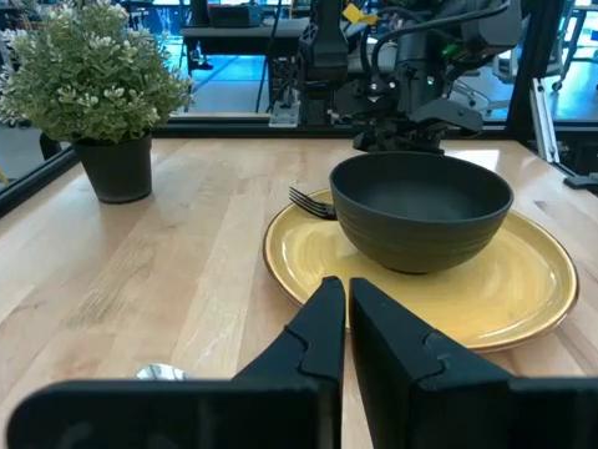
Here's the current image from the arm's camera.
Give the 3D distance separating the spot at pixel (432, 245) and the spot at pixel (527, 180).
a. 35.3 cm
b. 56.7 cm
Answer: a
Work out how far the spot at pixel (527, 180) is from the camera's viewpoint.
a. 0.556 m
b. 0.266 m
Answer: a
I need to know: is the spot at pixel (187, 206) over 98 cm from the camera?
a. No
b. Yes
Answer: a
